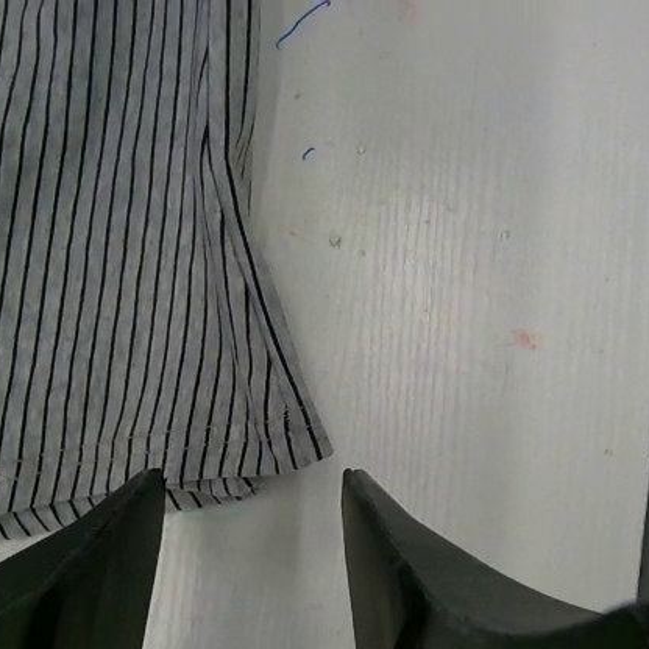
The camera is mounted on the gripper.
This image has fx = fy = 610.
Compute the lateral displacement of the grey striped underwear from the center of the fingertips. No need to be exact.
7 centimetres to the left
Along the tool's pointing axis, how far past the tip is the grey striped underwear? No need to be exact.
Around 6 centimetres
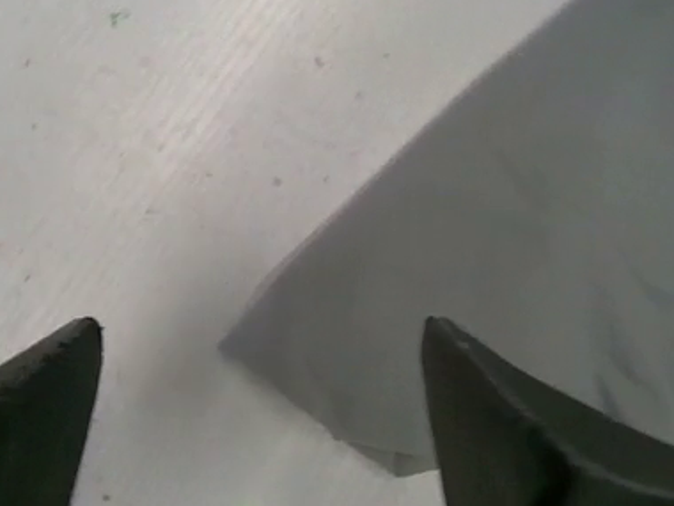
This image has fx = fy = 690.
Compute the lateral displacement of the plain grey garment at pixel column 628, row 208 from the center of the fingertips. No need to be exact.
13 centimetres to the right
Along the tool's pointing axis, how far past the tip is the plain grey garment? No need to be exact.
Around 9 centimetres
